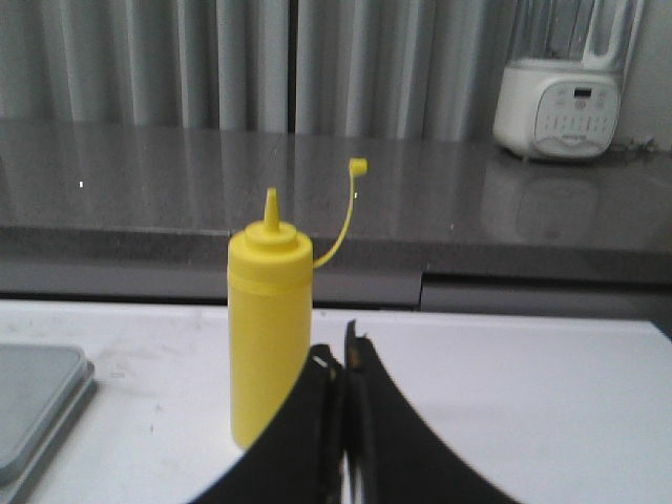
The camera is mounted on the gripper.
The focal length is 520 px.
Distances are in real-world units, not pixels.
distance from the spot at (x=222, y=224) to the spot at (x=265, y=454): 55.8 centimetres
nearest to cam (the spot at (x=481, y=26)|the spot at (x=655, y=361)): The spot at (x=655, y=361)
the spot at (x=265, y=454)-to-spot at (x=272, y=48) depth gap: 103.4 centimetres
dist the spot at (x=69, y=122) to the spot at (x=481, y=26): 90.4 centimetres
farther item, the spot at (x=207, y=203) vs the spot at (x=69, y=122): The spot at (x=69, y=122)
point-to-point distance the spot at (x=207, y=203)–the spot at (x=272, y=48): 55.7 centimetres
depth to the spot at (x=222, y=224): 61.4 centimetres
